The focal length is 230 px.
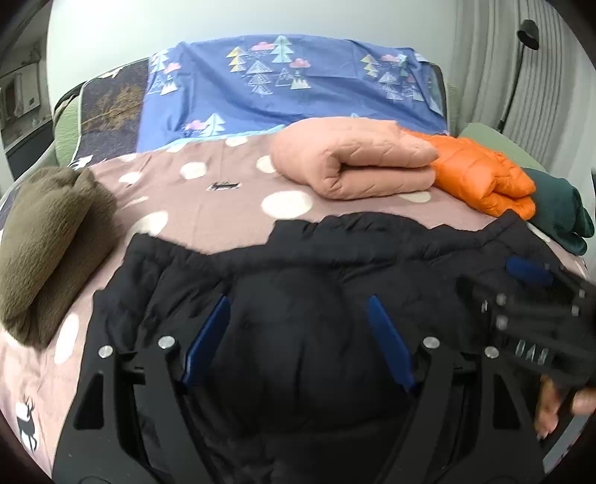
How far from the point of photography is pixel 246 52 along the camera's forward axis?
2.379ft

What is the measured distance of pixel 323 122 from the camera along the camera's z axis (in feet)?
1.28

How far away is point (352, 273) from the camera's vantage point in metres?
0.17

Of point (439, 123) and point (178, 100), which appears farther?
point (439, 123)

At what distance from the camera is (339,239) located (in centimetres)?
19.1

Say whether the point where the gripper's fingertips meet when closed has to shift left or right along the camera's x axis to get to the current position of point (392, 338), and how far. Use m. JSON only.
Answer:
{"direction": "right", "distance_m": 0.039}

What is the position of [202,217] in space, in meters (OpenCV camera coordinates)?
(-0.126, -0.026, 0.286)

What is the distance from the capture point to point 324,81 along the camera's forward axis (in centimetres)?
81.6

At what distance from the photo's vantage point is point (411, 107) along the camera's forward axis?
0.88 m

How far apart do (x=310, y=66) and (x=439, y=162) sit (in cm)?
76.4

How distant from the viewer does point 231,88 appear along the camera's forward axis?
2.521 ft

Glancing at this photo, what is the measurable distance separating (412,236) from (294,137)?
28.8 cm

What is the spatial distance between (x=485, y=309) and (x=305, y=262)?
5.69 inches

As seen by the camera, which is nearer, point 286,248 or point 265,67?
point 286,248

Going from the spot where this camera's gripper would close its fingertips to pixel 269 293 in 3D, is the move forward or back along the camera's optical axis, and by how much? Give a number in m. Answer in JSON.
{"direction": "forward", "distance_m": 0.025}

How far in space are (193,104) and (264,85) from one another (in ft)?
1.00

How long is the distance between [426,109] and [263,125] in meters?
0.83

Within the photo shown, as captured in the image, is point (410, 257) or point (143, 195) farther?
point (143, 195)

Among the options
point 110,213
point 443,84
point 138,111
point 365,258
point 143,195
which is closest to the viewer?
point 365,258

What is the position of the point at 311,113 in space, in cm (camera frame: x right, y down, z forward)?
(6.0, -51.4, 85.3)

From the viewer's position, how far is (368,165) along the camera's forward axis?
30.8cm

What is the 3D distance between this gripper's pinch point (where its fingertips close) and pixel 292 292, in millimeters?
24

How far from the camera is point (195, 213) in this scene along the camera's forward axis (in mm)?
292

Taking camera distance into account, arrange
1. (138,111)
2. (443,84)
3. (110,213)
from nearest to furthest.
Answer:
1. (110,213)
2. (138,111)
3. (443,84)

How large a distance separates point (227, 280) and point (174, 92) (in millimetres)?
962

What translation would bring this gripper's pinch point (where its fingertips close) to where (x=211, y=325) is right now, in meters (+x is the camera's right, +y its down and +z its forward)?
(-0.037, 0.004, -0.041)

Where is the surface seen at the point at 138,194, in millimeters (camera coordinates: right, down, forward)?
(-378, -99, 440)
